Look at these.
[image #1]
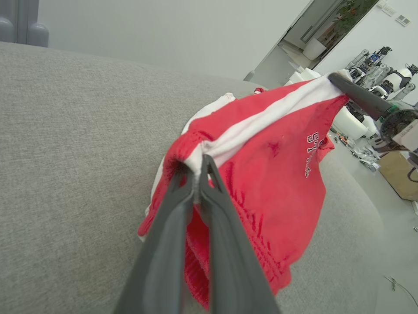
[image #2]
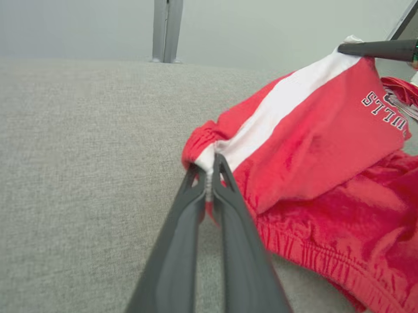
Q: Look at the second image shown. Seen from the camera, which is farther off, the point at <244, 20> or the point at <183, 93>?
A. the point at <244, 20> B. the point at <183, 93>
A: A. the point at <244, 20>
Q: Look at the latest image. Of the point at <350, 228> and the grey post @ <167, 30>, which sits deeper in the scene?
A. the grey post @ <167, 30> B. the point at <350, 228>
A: A. the grey post @ <167, 30>
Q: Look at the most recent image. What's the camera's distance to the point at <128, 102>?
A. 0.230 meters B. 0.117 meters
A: A. 0.230 meters
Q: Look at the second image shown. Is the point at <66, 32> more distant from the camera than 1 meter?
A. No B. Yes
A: A. No
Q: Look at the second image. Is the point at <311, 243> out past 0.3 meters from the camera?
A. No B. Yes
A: A. No
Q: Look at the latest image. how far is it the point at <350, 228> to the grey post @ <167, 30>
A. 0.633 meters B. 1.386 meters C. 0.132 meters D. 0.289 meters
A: A. 0.633 meters
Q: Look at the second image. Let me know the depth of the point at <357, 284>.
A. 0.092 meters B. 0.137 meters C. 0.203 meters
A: B. 0.137 meters
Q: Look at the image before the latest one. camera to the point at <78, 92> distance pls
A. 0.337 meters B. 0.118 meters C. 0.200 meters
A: C. 0.200 meters
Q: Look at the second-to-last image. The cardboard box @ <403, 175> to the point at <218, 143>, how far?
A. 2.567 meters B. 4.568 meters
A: A. 2.567 meters
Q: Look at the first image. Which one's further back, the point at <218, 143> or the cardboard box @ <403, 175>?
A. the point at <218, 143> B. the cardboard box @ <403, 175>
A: B. the cardboard box @ <403, 175>
